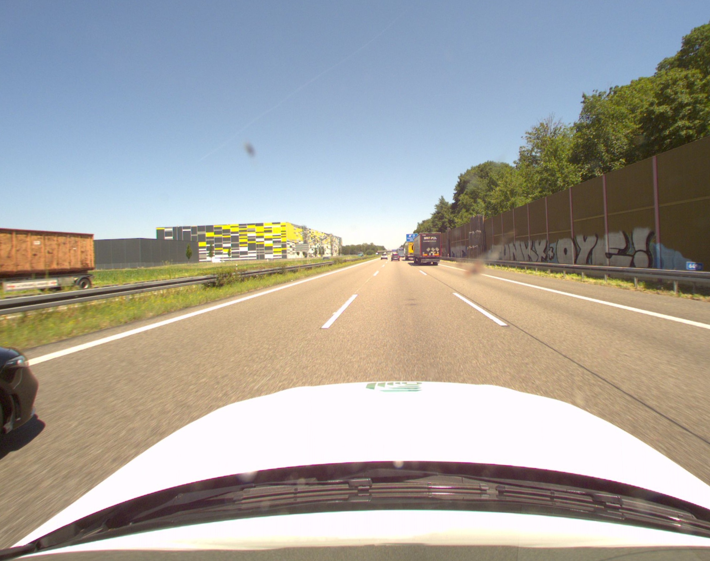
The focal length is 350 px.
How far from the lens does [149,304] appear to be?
11198 mm

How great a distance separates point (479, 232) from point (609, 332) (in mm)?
43662

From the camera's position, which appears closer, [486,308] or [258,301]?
[486,308]

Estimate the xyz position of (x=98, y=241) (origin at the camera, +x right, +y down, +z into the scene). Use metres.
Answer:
(-17.42, -2.78, 25.54)

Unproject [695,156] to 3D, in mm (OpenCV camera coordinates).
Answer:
(14382, -5097, 12791)

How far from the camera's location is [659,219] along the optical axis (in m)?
15.0

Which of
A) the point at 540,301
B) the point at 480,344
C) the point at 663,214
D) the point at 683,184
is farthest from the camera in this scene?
the point at 663,214

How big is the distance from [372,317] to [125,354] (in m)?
4.76

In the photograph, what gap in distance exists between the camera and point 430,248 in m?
40.0

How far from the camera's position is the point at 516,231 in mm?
34417

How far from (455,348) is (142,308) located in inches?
344

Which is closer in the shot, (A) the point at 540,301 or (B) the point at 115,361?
(B) the point at 115,361

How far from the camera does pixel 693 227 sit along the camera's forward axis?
43.5 ft

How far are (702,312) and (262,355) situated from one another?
32.4 ft

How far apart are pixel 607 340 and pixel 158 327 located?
891 centimetres

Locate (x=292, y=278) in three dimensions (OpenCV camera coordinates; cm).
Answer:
(-381, -16, 2247)

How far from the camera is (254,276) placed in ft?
65.9

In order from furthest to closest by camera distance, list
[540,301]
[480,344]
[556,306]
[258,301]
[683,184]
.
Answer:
[683,184] > [258,301] > [540,301] > [556,306] > [480,344]

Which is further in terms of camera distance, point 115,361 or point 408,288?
point 408,288

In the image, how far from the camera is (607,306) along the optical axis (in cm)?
876

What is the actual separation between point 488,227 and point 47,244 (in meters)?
42.7

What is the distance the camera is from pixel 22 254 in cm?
2082

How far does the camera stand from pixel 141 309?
33.1ft
